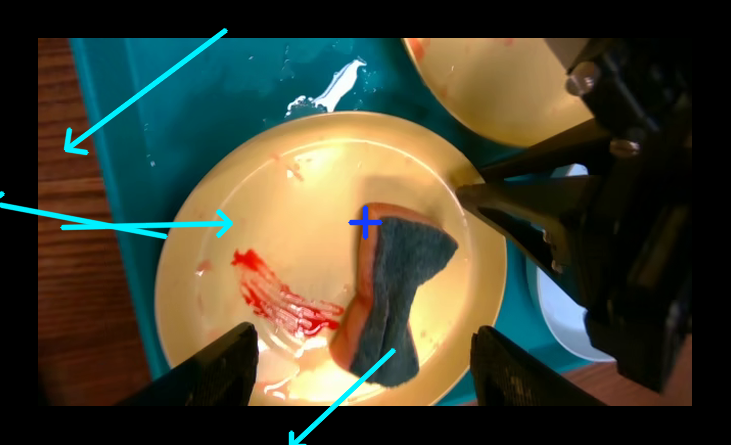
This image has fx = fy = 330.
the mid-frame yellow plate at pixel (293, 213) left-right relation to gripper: left
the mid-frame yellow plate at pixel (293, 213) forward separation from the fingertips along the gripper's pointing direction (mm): 88
